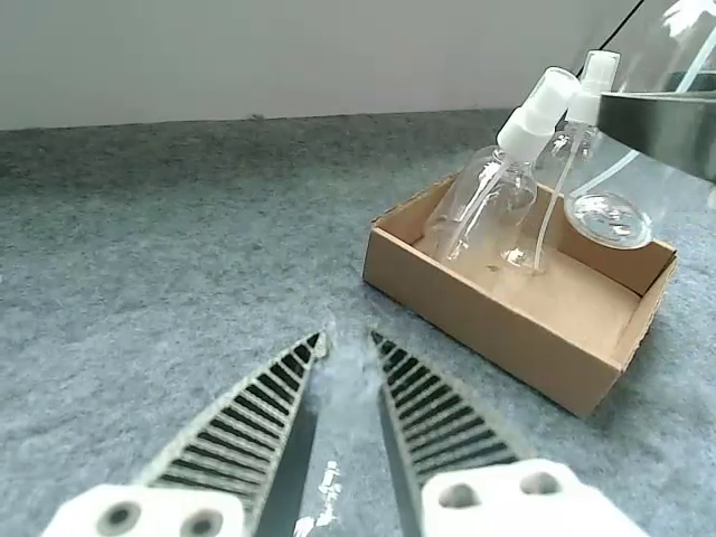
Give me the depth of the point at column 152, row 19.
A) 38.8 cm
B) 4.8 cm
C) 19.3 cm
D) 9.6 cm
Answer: A
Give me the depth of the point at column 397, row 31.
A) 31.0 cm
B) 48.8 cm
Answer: B
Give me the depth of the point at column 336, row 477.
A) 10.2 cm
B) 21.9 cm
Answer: B
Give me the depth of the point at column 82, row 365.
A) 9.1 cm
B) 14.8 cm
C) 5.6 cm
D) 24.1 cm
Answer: D
